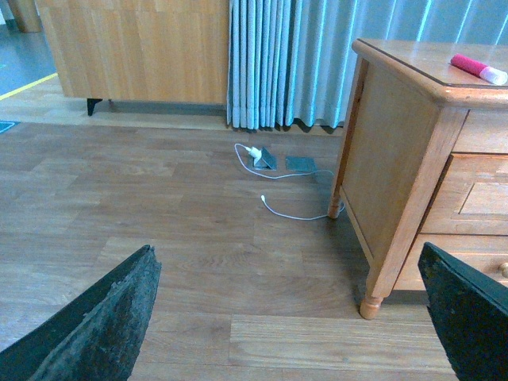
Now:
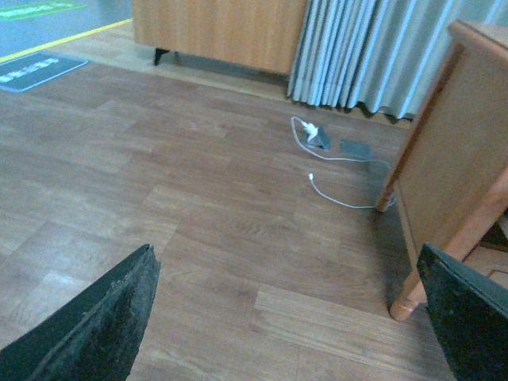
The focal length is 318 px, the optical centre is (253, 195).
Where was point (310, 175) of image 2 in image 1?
[262, 197]
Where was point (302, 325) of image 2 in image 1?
[280, 347]
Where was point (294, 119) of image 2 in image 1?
[237, 145]
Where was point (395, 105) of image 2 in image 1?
[328, 116]
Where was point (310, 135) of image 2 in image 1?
[255, 158]
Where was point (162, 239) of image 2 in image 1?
hidden
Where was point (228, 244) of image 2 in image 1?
[193, 282]
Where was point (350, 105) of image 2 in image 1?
[288, 123]
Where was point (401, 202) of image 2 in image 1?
[348, 206]
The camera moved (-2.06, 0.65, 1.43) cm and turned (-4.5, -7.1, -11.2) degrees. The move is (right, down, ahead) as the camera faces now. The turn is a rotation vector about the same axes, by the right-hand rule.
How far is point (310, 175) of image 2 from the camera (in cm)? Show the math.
Match in image 1: (262, 197)
Lens distortion: small
With the camera's turn undone = (262, 197) rotated by (4.5, 7.1, 11.2) degrees = (304, 178)
Parallax in x = 304 - 310 = -6 px, too small to triangulate
Depth ≈ 109.2 cm
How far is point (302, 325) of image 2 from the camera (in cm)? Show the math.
Match in image 1: (280, 347)
Lens distortion: small
With the camera's turn undone = (280, 347) rotated by (4.5, 7.1, 11.2) degrees = (291, 325)
Parallax in x = 291 - 302 = -11 px
Pixels from centre = 291 - 253 = 38 px
Depth = (focal length * move right - pixels from centre * move ahead) / parallax = (318 * (-2.06) - 38 * 1.43) / (-11) = (-655.08 - 54.34) / (-11) = -709.42 / (-11) = 64.5 cm
